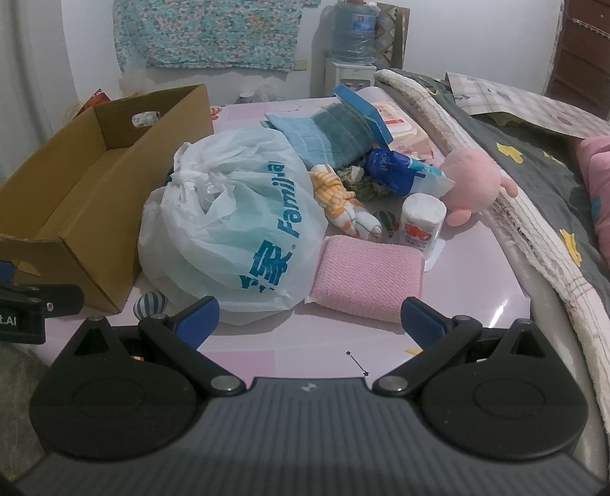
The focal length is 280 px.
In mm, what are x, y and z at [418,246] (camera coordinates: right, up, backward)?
(127, 0, -318)

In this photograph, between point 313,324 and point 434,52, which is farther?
point 434,52

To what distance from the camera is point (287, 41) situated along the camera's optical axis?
1.43 m

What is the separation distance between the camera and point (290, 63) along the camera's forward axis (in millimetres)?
1540

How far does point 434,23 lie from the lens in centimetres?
141.4

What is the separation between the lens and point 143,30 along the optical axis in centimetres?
112.9

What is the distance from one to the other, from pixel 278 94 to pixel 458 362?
193.4 centimetres

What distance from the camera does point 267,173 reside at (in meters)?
0.28

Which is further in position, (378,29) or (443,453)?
(378,29)

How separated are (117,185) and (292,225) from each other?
186mm

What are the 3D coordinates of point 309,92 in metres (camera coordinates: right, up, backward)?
(-0.009, 1.041, -1.714)

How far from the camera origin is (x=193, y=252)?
0.22 meters

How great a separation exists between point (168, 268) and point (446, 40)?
2326mm

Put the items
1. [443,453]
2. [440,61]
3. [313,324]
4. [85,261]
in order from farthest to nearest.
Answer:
[440,61]
[313,324]
[85,261]
[443,453]

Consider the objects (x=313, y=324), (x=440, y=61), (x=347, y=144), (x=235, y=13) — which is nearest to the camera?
(x=313, y=324)

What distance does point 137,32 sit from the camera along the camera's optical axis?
1.13m

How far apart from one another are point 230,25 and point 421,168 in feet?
5.50

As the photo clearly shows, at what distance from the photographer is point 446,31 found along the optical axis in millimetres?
1464

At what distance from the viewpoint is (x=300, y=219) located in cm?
25.7

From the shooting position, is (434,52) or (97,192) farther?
(434,52)

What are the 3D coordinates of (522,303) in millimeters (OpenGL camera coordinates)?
(281, -76, -293)

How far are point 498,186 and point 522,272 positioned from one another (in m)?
0.13

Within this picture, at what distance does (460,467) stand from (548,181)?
730 mm
